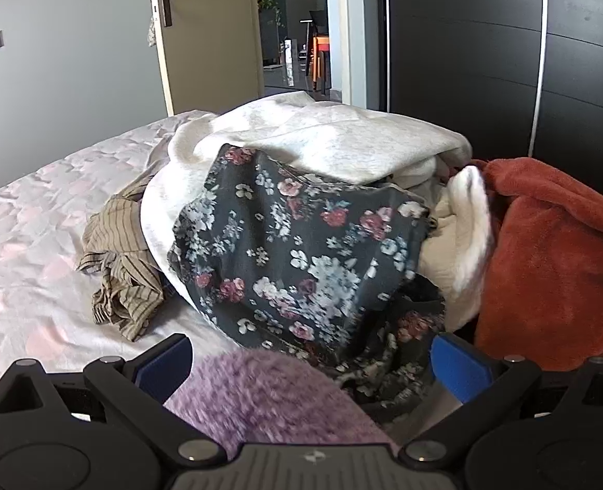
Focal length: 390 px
* **closer to viewer the spot at (36, 260) vs the spot at (196, 348):** spot at (196, 348)
* **larger camera distance the spot at (401, 268) or the spot at (143, 309):** spot at (143, 309)
* **the spot at (562, 72) distance from viewpoint (cm):** 117.6
* **measured depth of the spot at (347, 132) (cm):** 39.3
* **the spot at (552, 177) depth estimate (cm):** 35.0
* **est. distance the spot at (143, 309) to the spot at (562, 72) (cm):** 161.9
